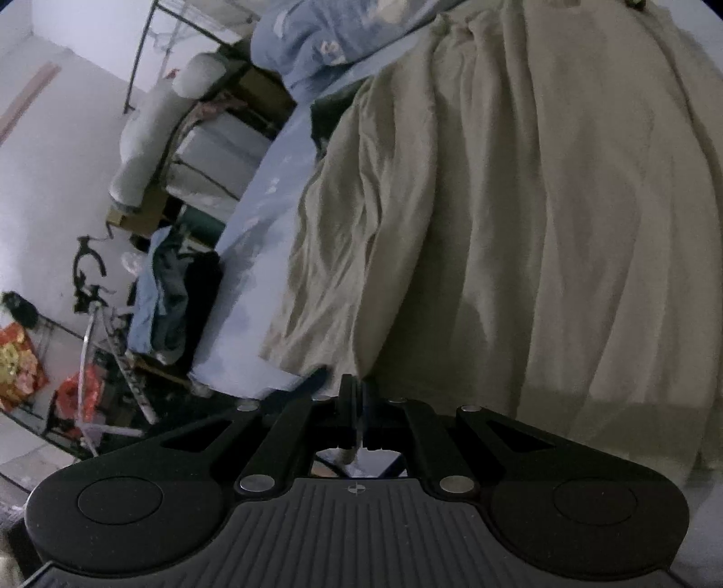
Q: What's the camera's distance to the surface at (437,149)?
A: Depth: 11.6in.
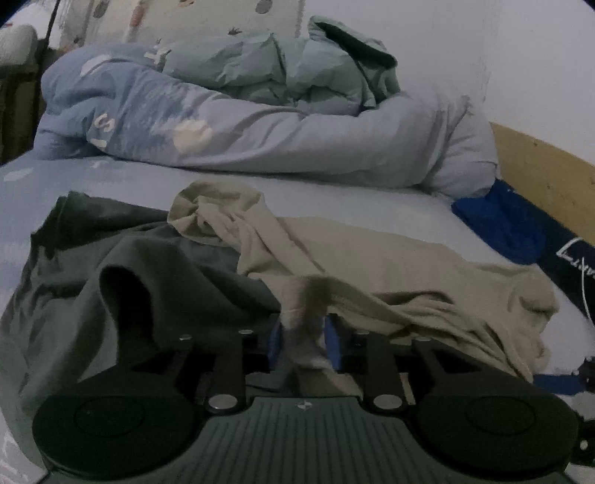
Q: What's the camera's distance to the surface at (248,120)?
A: Depth: 19.9in.
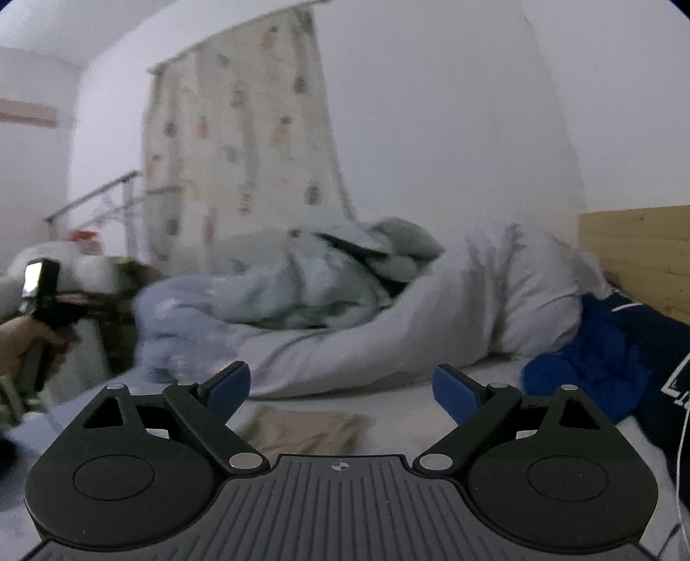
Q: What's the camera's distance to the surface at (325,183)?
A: Depth: 52.8in.
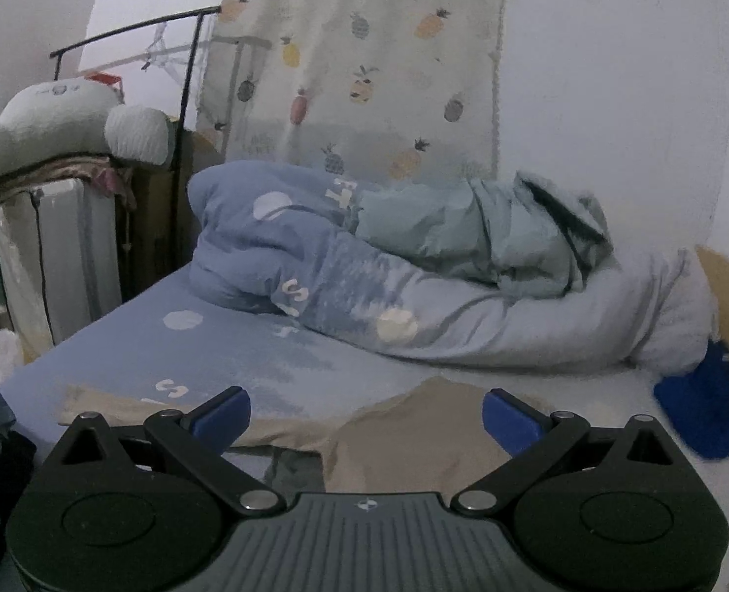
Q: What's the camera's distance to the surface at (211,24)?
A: Depth: 41.4in.
